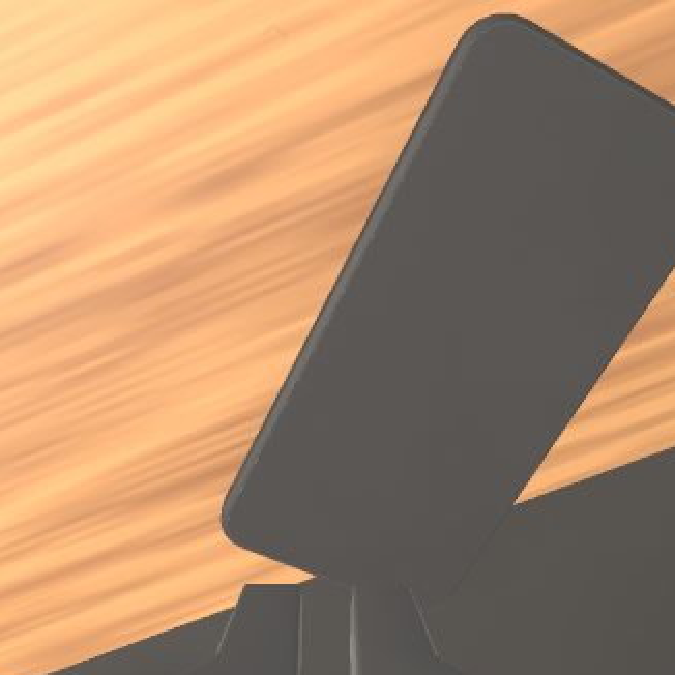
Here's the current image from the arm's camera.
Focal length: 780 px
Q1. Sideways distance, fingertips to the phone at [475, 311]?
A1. 3.7 cm right

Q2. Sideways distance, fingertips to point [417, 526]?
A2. 2.6 cm right

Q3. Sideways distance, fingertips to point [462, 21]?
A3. 3.1 cm right

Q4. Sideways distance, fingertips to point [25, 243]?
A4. 7.2 cm left

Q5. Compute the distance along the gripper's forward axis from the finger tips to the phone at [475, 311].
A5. about 10.4 cm

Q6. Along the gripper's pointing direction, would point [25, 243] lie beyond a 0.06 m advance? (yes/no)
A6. yes

